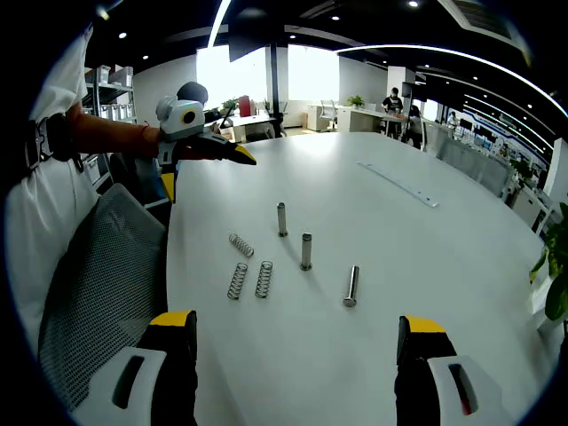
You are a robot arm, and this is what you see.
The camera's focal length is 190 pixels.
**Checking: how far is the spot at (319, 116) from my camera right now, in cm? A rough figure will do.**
406 centimeters

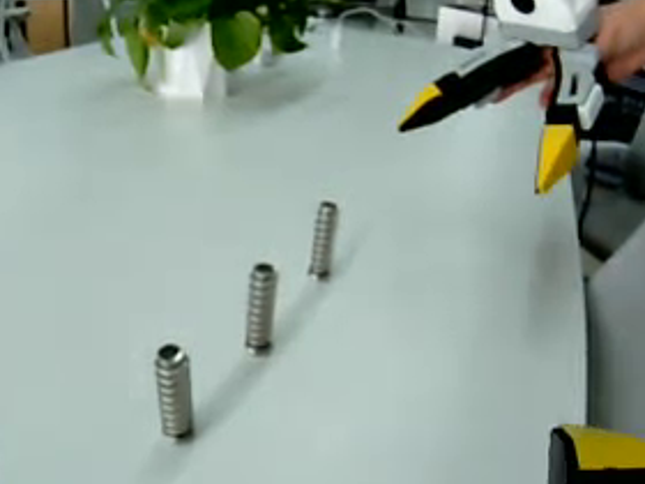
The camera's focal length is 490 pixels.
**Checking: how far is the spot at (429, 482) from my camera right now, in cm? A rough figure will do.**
22 centimeters

